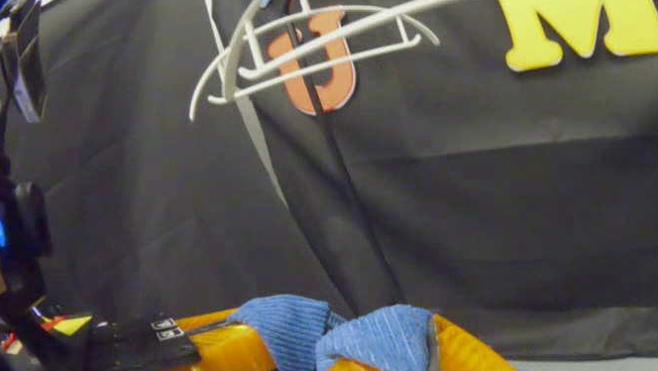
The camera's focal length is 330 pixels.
nearer to lens (pixel <612, 59> / pixel <167, 97>) = pixel <612, 59>
pixel <152, 148> camera distance = 97.7 centimetres
depth reading for pixel <235, 107> = 98.2 centimetres
pixel <303, 164> depth value = 102.6 centimetres
sensor-to-pixel <354, 235> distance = 102.2 centimetres
depth to pixel <347, 308> = 116.3 centimetres
